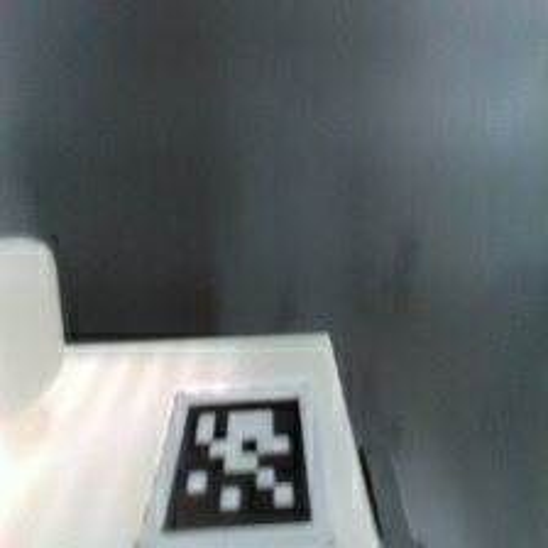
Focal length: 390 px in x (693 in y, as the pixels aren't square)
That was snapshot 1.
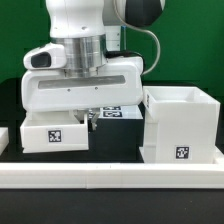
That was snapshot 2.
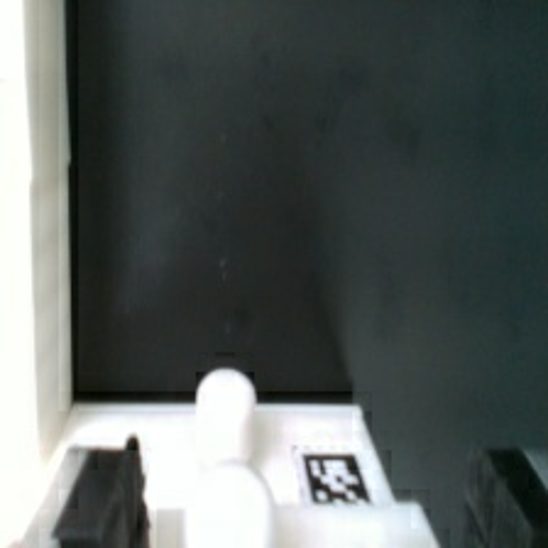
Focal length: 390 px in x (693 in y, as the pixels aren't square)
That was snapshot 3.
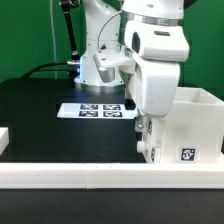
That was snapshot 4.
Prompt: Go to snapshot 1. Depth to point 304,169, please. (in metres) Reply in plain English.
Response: Roughly 0.113 m.

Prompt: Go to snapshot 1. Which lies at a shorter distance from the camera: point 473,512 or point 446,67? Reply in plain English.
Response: The closer one is point 446,67.

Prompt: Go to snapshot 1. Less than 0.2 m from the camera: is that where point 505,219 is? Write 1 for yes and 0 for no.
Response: 1

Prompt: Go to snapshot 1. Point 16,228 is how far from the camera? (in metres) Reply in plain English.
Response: Depth: 0.109 m.

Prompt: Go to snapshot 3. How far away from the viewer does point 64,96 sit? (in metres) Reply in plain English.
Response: 0.133 m.

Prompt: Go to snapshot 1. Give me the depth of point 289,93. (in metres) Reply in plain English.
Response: About 0.110 m from the camera.

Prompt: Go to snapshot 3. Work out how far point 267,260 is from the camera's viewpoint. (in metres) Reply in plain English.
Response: Maybe 0.153 m.

